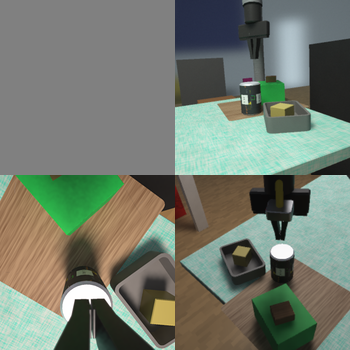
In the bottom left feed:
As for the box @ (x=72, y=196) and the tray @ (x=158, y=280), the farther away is the tray.
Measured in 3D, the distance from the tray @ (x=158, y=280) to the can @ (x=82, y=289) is 197 millimetres.
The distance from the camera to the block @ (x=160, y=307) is 265 millimetres.
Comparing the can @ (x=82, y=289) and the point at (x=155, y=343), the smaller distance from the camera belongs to the can @ (x=82, y=289).
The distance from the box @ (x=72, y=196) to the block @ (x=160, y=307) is 241 millimetres.
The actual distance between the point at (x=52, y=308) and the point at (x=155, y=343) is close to 220 millimetres.
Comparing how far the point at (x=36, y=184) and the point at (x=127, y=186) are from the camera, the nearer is the point at (x=36, y=184).
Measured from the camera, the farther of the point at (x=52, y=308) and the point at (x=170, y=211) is the point at (x=170, y=211).
